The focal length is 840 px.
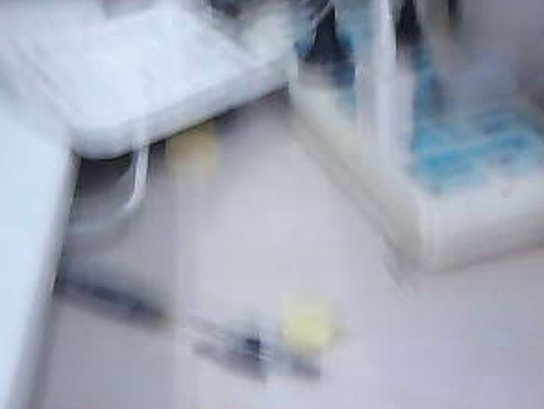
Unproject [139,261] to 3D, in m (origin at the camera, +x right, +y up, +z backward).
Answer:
(-0.066, -0.029, -0.425)

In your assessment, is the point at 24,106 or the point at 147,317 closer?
the point at 147,317

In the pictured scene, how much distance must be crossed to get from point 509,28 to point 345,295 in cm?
24.1

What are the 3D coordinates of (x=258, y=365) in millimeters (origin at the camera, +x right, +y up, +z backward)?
(-6, -68, -368)

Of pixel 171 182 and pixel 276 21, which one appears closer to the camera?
pixel 171 182

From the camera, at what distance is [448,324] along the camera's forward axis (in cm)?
39.0

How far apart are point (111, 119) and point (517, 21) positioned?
27.1 cm

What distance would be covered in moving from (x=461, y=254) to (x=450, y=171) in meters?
0.04

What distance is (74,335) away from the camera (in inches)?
15.07

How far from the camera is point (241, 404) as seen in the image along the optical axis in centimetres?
35.2

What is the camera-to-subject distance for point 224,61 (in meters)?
0.50

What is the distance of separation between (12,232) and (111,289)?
6.8 cm

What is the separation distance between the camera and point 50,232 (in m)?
0.35

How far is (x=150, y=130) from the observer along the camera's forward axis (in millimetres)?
431

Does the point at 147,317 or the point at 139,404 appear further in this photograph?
the point at 147,317

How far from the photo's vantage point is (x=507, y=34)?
550 mm

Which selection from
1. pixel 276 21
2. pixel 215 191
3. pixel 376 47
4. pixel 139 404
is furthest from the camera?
pixel 276 21

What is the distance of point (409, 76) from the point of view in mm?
431

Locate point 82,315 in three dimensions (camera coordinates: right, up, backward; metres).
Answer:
(-0.088, -0.051, -0.393)

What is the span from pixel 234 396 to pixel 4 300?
0.335 ft

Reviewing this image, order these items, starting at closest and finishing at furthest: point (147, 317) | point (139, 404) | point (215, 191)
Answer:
point (139, 404), point (147, 317), point (215, 191)

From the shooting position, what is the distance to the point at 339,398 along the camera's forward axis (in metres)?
0.35

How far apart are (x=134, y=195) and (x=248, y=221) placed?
0.07m
